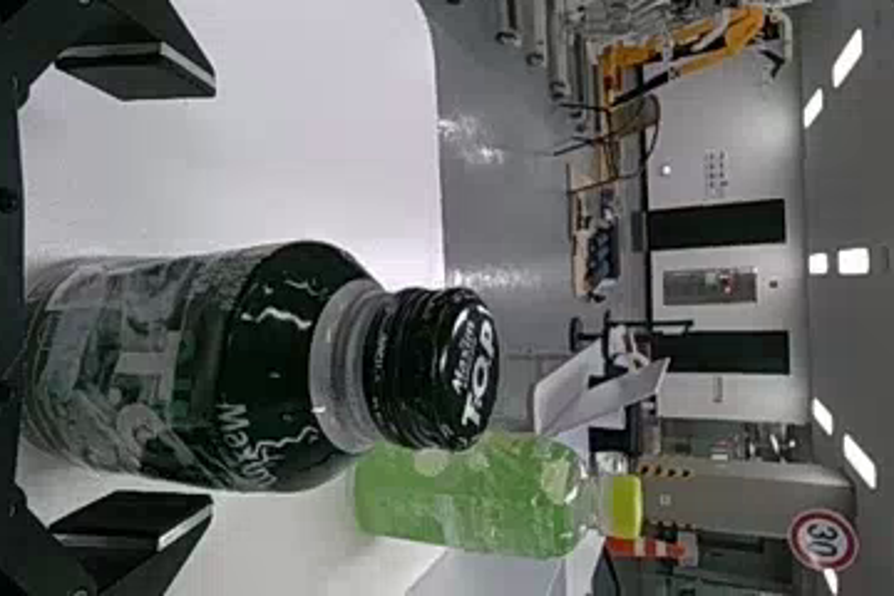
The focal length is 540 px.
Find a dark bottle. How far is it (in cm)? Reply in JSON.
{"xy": [227, 368], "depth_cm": 11.4}
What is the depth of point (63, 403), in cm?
13.3
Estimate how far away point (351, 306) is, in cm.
12.8
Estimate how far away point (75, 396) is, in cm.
13.0
